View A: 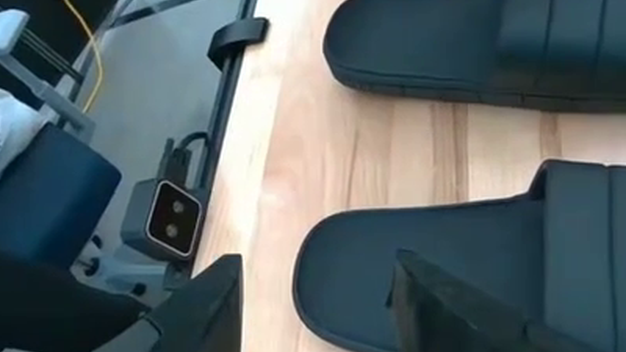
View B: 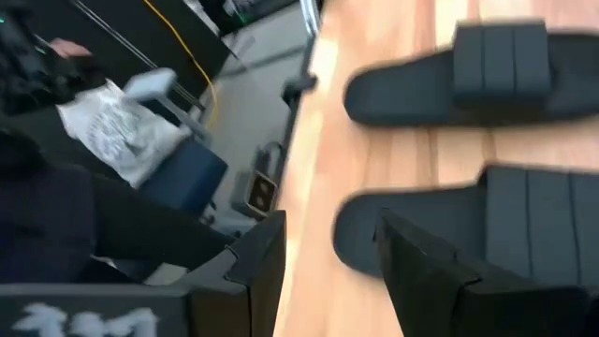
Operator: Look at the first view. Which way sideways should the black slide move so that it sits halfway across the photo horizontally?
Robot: Left.
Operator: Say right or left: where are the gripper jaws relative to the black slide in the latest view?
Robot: Left.
